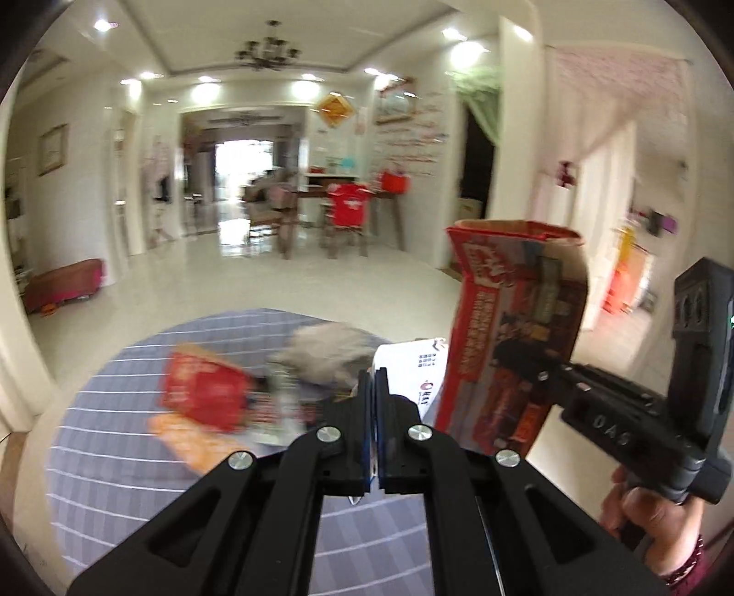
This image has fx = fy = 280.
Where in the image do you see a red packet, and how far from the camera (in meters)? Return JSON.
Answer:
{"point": [202, 390], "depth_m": 0.23}
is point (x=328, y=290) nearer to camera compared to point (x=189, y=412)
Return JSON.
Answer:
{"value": false}
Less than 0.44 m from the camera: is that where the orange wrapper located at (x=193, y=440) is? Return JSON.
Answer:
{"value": true}
